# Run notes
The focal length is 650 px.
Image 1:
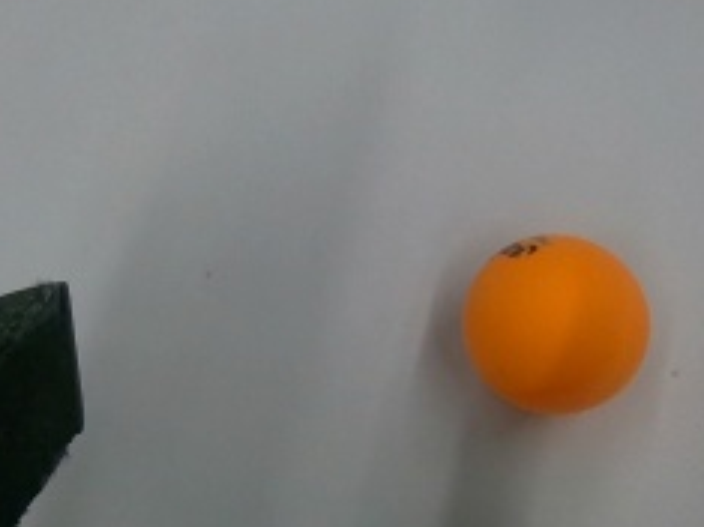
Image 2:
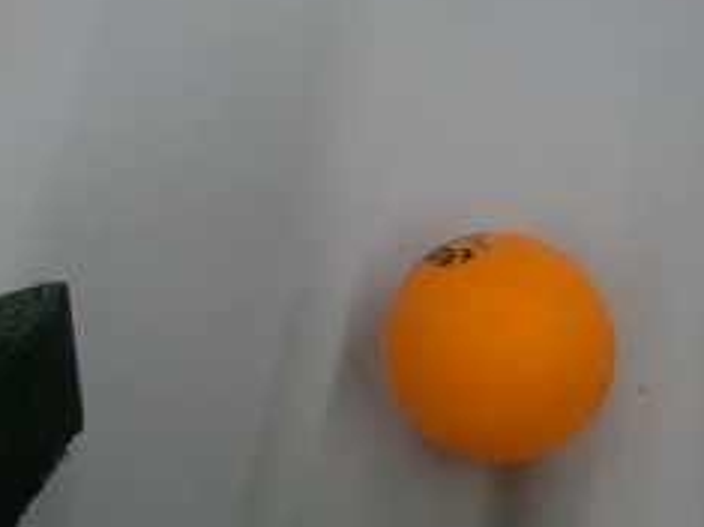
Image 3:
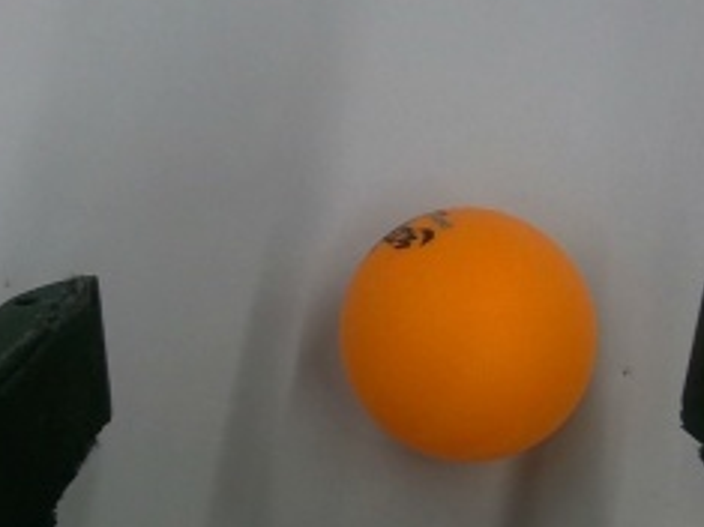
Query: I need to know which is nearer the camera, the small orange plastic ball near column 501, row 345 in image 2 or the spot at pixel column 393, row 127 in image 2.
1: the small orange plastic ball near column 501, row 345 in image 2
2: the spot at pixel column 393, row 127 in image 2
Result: 1
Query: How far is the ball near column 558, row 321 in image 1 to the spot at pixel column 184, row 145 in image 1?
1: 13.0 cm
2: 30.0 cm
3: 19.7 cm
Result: 1
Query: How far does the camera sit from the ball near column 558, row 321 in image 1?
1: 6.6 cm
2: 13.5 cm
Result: 2
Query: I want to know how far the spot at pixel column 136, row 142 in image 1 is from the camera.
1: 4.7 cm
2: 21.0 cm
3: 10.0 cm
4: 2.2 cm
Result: 2
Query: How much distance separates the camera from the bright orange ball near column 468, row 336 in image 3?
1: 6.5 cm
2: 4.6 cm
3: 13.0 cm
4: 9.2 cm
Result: 4
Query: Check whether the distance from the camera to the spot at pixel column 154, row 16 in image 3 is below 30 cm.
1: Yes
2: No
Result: 1
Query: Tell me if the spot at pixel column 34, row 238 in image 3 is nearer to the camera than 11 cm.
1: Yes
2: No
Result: 2
